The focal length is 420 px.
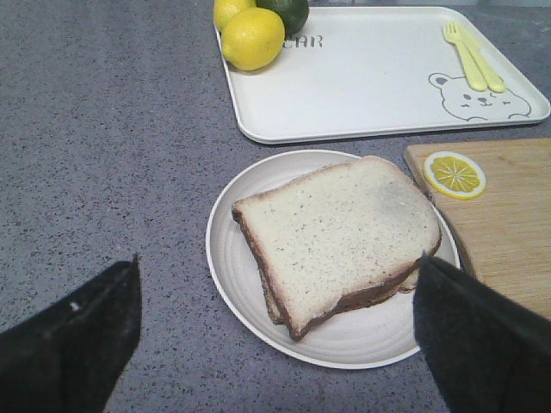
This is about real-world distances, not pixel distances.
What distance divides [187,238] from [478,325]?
29.1 centimetres

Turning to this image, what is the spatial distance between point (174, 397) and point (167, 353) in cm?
2.9

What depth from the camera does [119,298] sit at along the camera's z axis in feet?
0.29

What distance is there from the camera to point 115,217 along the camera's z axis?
0.35 m

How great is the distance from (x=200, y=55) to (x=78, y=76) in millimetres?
141

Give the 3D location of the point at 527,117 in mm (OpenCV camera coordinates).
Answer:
(296, -83, 502)

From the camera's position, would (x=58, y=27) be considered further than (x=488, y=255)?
Yes

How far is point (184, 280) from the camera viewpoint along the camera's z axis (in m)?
0.33

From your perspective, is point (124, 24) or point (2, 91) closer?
point (2, 91)

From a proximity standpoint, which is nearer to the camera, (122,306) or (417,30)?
(122,306)

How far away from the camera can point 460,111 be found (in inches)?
19.68

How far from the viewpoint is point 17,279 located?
0.31m

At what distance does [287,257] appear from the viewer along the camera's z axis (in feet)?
0.97

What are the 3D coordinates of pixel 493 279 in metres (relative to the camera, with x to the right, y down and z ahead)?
(0.171, 0.072, 0.335)

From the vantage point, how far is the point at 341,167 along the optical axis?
1.117 ft

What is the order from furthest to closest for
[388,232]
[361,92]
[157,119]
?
[361,92], [157,119], [388,232]

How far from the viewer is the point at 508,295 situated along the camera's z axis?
1.075 feet

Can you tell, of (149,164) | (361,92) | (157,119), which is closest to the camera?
(149,164)

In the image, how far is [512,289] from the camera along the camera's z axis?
332 millimetres

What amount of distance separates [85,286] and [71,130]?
37.6cm

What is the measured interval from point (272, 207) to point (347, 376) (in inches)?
5.06

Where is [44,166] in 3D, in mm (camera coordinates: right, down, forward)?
(-209, -19, 383)

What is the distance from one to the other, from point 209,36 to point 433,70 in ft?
0.97
